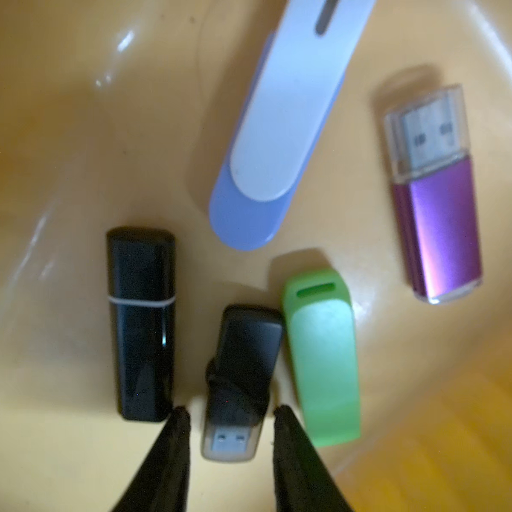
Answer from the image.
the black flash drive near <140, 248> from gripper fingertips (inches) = 2.5
